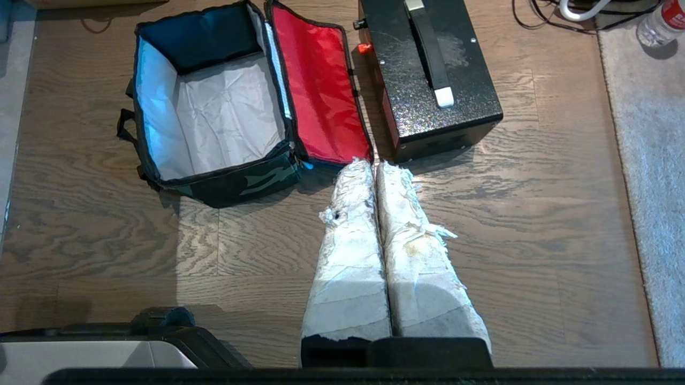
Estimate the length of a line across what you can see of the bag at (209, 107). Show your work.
Physical span ≈ 47.1 cm
Edges: (117, 130), (352, 74)
Span in the image = √((352 - 117)² + (130 - 74)²) = 242 px
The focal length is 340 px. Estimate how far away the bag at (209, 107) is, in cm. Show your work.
Distance from the camera = focal length × physical span / span in the image = 340 × 47.1 / 242 = 66.2 cm
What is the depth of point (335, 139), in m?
0.59
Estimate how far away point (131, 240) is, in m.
0.63
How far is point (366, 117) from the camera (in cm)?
64.6
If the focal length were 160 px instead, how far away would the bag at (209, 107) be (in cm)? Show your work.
Distance from the camera = focal length × physical span / span in the image = 160 × 47.1 / 242 = 31.1 cm
